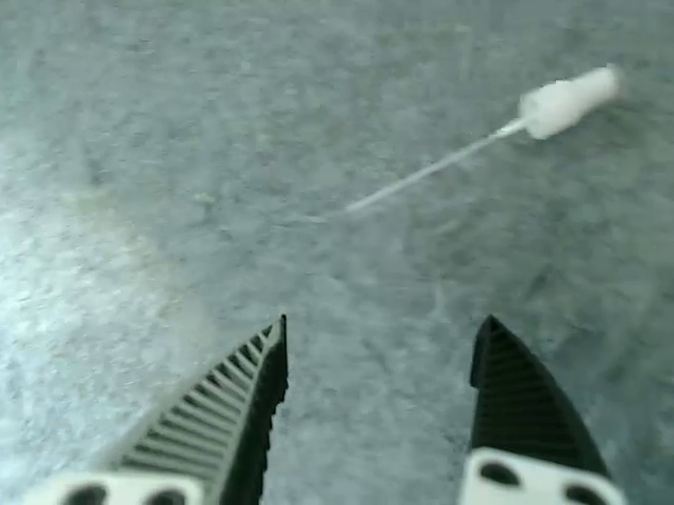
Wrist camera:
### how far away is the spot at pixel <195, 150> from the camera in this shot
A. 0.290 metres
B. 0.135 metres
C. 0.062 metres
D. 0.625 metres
A

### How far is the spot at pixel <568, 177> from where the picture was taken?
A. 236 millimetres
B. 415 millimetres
A

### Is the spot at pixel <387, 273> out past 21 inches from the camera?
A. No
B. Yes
A

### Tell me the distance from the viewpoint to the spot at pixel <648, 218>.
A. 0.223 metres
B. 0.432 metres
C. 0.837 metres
A

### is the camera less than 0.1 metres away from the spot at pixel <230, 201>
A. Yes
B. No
B

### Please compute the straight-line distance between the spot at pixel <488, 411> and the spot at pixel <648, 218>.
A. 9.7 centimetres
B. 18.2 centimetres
B

